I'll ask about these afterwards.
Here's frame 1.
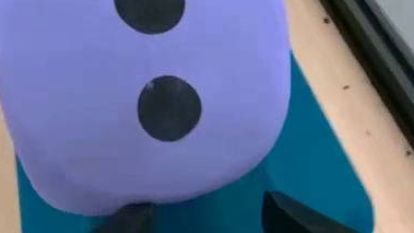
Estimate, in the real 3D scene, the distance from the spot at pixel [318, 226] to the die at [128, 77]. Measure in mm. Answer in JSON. {"estimate_mm": 55}
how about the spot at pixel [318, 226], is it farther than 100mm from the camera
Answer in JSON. {"estimate": false}
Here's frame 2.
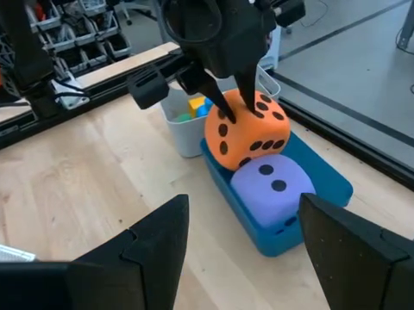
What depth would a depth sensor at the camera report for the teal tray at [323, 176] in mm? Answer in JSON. {"estimate_mm": 330}
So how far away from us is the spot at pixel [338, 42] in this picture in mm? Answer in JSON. {"estimate_mm": 2527}
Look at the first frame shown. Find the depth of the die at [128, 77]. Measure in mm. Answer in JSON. {"estimate_mm": 84}
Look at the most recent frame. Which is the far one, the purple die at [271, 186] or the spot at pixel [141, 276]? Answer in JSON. {"estimate": "purple die at [271, 186]"}
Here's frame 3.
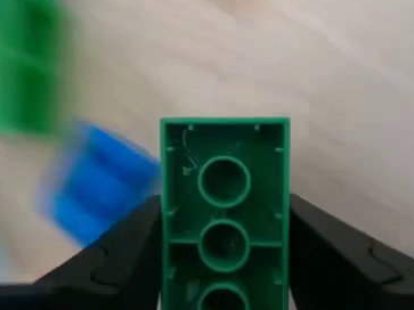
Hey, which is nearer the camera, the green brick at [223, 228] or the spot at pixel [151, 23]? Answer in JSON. {"estimate": "green brick at [223, 228]"}
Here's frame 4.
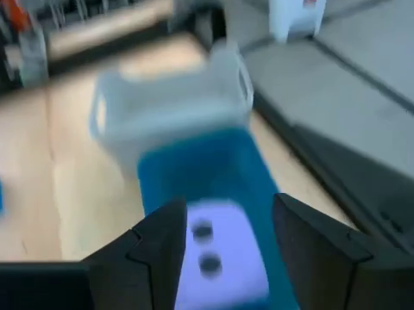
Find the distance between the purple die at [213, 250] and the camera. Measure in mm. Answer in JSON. {"estimate_mm": 209}
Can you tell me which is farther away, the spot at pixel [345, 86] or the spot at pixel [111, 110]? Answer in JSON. {"estimate": "spot at pixel [345, 86]"}
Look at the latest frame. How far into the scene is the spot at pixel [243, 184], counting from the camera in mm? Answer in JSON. {"estimate_mm": 333}
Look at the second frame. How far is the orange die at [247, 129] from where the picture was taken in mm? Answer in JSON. {"estimate_mm": 306}
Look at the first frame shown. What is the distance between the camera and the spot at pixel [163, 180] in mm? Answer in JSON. {"estimate_mm": 90}
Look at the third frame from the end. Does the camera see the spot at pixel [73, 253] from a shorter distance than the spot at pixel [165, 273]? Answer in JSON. {"estimate": false}
